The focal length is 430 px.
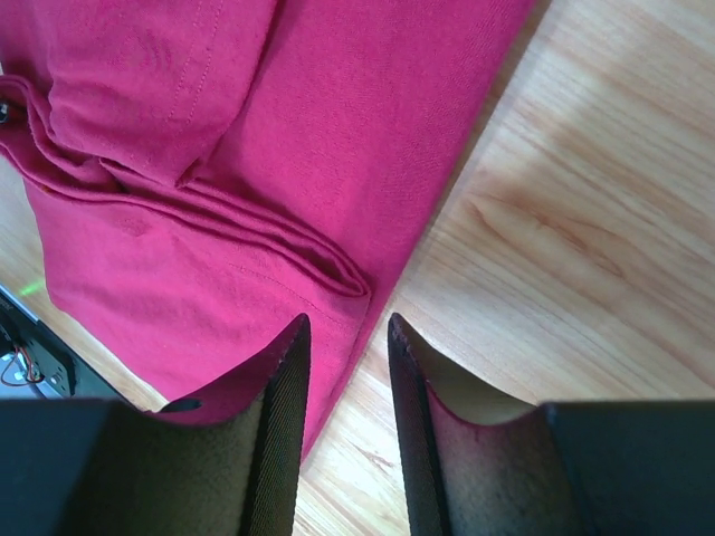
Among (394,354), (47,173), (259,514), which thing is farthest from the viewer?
(47,173)

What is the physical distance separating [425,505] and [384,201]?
9.3 centimetres

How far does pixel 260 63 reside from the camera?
0.457 feet

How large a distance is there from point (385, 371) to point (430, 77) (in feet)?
0.40

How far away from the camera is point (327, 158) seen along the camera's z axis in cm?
14.5

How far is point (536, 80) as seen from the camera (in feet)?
0.35

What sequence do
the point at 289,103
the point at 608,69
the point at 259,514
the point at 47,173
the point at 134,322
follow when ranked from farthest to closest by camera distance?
the point at 134,322
the point at 47,173
the point at 289,103
the point at 608,69
the point at 259,514

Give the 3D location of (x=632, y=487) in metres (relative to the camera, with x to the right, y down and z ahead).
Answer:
(0.020, 0.016, 0.030)

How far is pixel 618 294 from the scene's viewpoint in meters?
0.12

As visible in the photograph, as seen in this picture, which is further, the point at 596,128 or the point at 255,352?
the point at 255,352

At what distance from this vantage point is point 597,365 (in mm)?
136

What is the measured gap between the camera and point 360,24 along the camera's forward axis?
11.7cm

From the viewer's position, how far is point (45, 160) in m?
0.20

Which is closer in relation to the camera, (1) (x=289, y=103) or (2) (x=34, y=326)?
(1) (x=289, y=103)

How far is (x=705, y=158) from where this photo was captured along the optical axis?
0.10 meters

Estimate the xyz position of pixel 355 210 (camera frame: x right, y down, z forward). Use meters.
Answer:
(0.001, -0.019, 0.150)

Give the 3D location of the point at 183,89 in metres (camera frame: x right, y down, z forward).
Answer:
(-0.057, -0.059, 0.145)

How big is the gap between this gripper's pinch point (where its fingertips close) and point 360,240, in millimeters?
31

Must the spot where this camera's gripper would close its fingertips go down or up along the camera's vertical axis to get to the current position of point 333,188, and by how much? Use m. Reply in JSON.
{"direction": "up", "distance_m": 0.047}

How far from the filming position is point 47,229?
261 millimetres

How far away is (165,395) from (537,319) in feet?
0.87

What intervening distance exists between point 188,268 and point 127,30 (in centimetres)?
10.0

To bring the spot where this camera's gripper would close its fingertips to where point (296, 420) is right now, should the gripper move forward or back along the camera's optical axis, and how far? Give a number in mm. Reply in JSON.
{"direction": "back", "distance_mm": 44}

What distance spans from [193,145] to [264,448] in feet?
0.39

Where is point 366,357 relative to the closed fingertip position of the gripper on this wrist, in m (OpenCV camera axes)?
(0.007, 0.020, 0.042)

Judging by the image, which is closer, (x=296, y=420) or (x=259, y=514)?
(x=259, y=514)

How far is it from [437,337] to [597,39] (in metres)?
0.11
